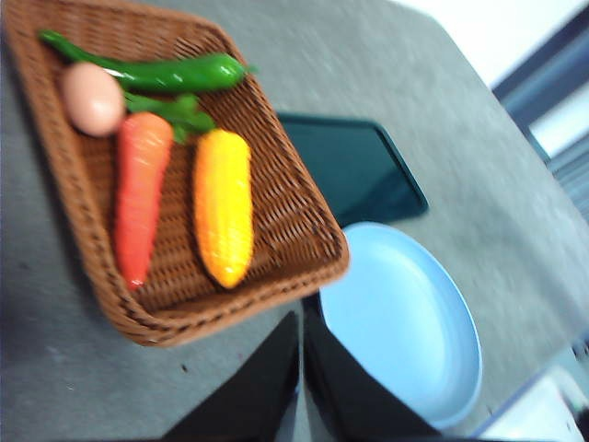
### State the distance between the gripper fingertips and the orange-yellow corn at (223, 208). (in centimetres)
20.6 cm

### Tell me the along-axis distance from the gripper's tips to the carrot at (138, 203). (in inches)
6.9 in

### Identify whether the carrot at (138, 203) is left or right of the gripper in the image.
left

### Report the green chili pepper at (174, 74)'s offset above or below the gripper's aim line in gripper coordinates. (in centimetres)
6.3 cm up

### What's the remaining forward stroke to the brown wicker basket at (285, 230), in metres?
0.240 m

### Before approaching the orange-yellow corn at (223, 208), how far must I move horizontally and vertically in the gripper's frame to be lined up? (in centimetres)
6.0 cm left, then 3.0 cm down

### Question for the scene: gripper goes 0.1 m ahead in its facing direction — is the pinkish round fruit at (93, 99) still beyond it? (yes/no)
yes

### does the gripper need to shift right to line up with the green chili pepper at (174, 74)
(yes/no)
no

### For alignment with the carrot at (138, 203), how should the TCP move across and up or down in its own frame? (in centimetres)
11.6 cm left, then 2.0 cm down

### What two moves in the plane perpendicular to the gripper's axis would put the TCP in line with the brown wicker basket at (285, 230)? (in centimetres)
1.5 cm left, then 6.7 cm down

